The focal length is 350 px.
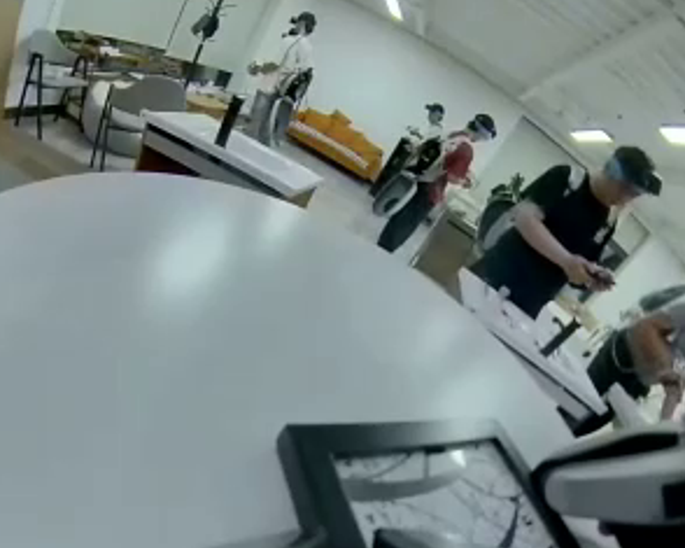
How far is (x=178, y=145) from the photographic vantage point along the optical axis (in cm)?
116.0

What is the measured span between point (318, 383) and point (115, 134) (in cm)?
315.2

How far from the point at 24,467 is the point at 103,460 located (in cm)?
3.0

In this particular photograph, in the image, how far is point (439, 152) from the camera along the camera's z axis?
3006 millimetres

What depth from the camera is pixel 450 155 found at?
112.89 inches

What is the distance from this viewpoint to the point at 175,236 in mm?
252

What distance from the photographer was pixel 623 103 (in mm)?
3288

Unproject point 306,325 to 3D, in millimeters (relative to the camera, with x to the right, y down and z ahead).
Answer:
(-25, 35, 243)

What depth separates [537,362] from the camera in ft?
3.652

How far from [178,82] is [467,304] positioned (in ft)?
6.664

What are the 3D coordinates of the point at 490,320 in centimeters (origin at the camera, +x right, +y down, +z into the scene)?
(49.5, 14.3, 112.2)

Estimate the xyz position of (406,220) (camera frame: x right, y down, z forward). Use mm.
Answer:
(559, -480, 3131)

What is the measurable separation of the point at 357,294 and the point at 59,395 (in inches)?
9.40

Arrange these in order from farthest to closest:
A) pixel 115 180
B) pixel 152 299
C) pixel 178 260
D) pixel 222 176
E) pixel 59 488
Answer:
1. pixel 222 176
2. pixel 115 180
3. pixel 178 260
4. pixel 152 299
5. pixel 59 488

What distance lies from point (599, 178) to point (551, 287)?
511 mm

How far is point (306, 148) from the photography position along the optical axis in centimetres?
607.9

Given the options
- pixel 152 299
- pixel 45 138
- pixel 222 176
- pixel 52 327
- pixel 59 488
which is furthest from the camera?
pixel 45 138

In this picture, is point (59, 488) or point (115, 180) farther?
point (115, 180)

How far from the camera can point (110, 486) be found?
0.332 feet

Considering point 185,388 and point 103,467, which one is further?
point 185,388

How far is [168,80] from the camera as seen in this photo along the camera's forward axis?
1917 mm

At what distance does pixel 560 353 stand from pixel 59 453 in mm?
1687

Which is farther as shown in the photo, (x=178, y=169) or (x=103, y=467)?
(x=178, y=169)
